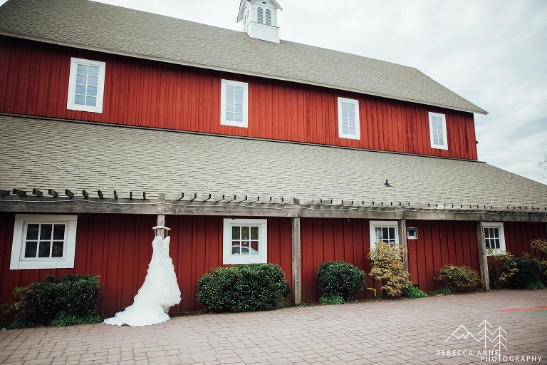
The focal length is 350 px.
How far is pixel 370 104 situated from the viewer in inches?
558

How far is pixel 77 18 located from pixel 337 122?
9820mm

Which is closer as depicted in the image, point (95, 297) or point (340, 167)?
point (95, 297)

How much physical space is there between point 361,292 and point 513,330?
4.61m

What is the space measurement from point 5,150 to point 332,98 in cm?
1039

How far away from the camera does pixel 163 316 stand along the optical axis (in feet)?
24.1

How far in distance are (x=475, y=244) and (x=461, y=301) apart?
3.75m

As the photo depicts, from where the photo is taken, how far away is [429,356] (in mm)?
4844

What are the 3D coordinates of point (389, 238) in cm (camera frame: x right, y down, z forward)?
(370, 178, 1116)

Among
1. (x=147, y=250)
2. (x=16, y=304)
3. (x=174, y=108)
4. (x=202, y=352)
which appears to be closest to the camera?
(x=202, y=352)

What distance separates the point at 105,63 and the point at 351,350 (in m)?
10.5

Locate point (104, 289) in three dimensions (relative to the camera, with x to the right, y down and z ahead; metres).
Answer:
(-3.88, 2.46, 8.06)

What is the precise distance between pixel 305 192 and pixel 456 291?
624cm

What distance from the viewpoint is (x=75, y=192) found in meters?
7.36

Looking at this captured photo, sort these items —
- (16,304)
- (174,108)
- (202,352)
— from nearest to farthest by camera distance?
1. (202,352)
2. (16,304)
3. (174,108)

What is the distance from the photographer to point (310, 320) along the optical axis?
7246 millimetres

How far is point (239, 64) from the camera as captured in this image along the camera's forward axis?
12.4 meters

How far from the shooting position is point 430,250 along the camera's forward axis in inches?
453

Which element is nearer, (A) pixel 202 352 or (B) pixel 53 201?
(A) pixel 202 352

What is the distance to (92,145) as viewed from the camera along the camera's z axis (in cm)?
931

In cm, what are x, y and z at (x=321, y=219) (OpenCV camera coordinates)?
(140, 107, 1023)

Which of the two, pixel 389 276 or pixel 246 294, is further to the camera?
pixel 389 276

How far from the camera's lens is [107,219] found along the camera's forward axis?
327 inches
